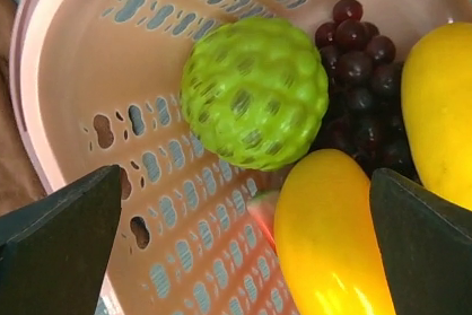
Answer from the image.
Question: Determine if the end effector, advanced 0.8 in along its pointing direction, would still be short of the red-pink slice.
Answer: yes

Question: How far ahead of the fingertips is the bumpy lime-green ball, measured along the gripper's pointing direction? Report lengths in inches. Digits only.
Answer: 2.1

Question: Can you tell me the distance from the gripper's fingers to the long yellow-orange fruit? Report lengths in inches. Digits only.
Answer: 2.8

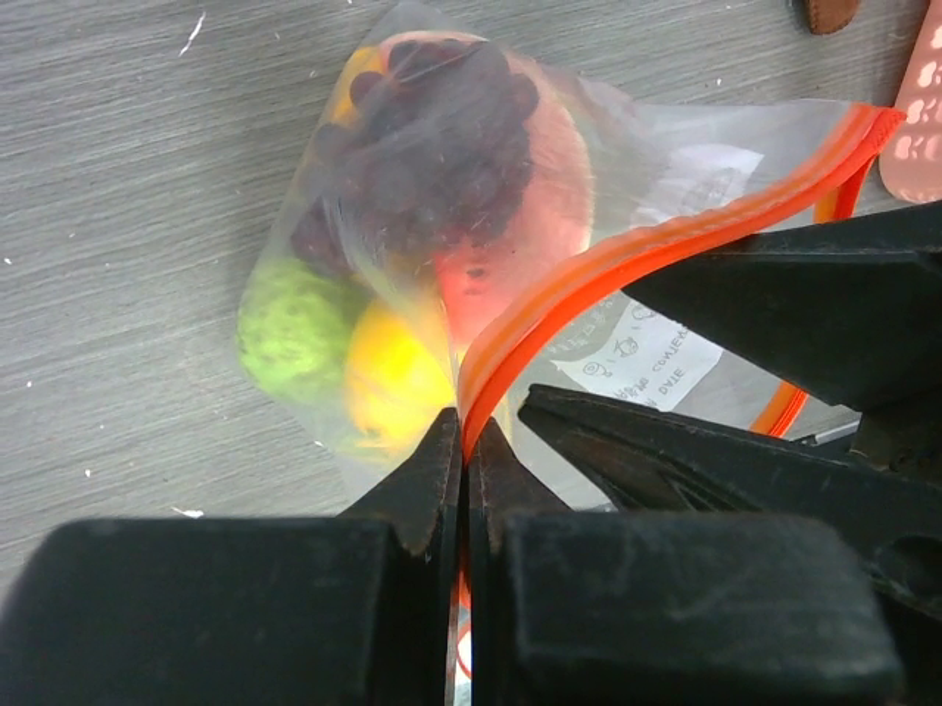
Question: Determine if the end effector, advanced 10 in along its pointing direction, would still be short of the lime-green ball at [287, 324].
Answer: no

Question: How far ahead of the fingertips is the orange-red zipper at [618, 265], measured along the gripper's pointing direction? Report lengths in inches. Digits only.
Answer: 0.3

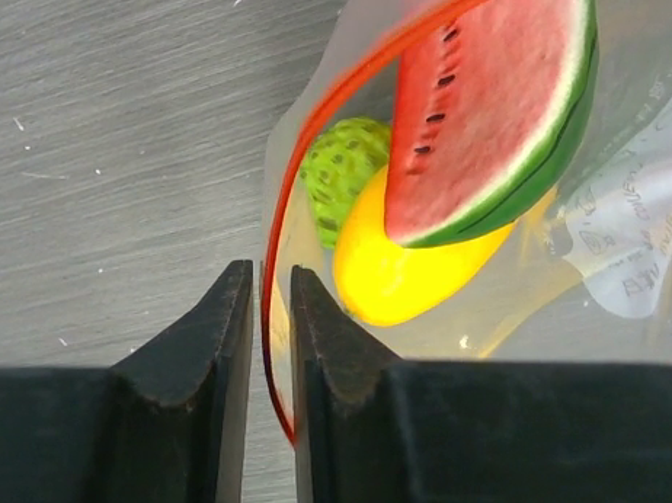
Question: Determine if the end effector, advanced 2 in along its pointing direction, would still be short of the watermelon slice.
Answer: yes

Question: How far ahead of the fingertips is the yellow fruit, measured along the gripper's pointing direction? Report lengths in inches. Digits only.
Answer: 2.1

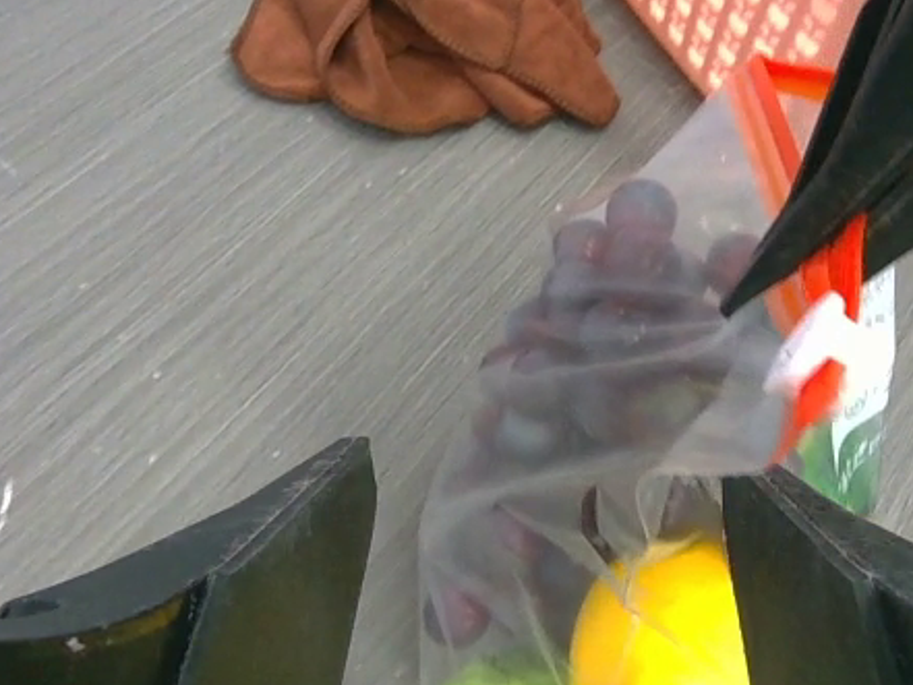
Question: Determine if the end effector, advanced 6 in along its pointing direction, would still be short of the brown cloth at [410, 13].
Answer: yes

